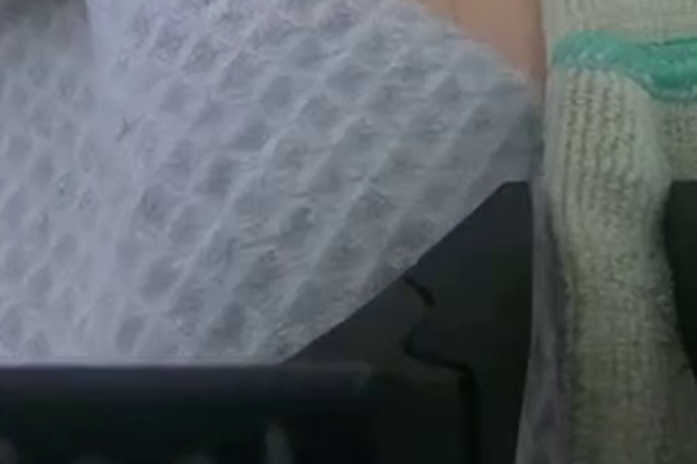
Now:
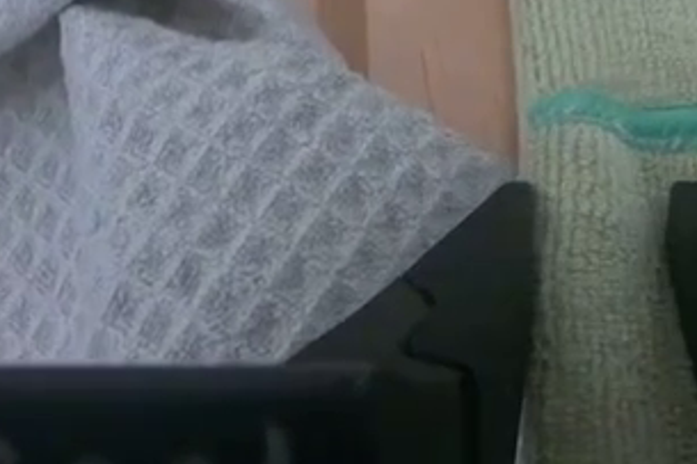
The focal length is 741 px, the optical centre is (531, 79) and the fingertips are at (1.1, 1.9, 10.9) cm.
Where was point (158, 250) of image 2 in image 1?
[188, 157]
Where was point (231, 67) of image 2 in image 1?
out of view
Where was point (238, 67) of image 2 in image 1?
out of view
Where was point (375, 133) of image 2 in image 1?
[409, 44]
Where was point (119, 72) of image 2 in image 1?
out of view
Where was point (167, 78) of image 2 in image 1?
out of view
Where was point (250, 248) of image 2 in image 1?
[283, 152]
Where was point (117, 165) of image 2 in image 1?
[144, 71]
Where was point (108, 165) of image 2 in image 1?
[134, 71]
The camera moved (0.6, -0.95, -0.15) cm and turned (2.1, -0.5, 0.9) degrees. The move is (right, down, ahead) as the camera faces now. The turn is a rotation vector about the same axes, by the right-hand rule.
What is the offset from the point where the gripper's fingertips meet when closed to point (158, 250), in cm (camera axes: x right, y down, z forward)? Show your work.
Match in image 1: (188, 157)
Lens distortion: small
With the camera's turn undone = (188, 157) rotated by (-2.1, 0.5, -0.9) degrees = (196, 190)
Disparity in y = 190 − 250 = -60 px
Pixels from centre = 190 − 79 = 111 px
Depth = (focal length × move down − pixels from centre × move ahead) ÷ disparity = (741 × (-0.95) − 111 × (-0.15)) ÷ (-60) = (-703.95 − (-16.65)) ÷ (-60) = -687.3 ÷ (-60) = 11.5 cm
Right of the camera = (x − centre x) × depth ÷ focal length = (158 − 531) × 11.5 ÷ 741 = -5.8 cm
Down from the camera = (y − centre y) × depth ÷ focal length = (250 − 79) × 11.5 ÷ 741 = 2.7 cm
From the fingertips = (right, down, depth) − fingertips = (-5.8, 2.7, 11.5) − (1.1, 1.9, 10.9) = (-6.9, 0.8, 0.6) cm
Would the fingertips close on that exact spot? no
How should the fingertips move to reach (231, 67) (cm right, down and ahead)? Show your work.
Match in image 1: out of view, so can't triangulate
Estimated depth ≈ 11.8 cm
Right of the camera = (x − centre x) × depth ÷ focal length = (231 − 531) × 11.8 ÷ 741 = -4.8 cm
Down from the camera = (y − centre y) × depth ÷ focal length = (67 − 79) × 11.8 ÷ 741 = -0.2 cm
From the fingertips = (right, down, depth) − fingertips = (-4.8, -0.2, 11.8) − (1.1, 1.9, 10.9) = (-5.9, -2.1, 0.9) cm
Would the fingertips close on that exact spot? no
